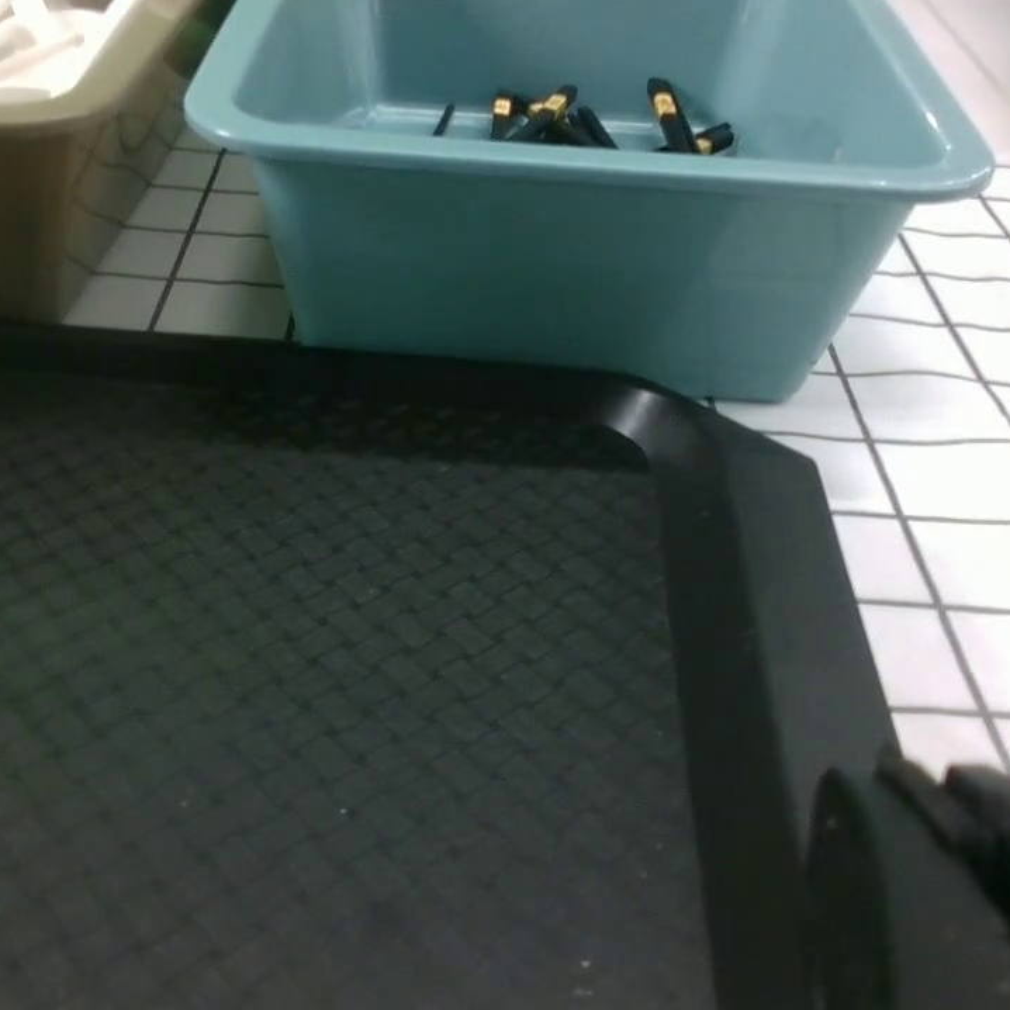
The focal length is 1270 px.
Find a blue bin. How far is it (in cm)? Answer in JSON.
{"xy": [591, 279], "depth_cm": 37.6}
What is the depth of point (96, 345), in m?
0.397
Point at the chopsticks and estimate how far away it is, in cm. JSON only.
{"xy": [577, 121], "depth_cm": 54.9}
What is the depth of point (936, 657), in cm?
32.4
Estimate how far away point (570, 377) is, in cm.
39.2
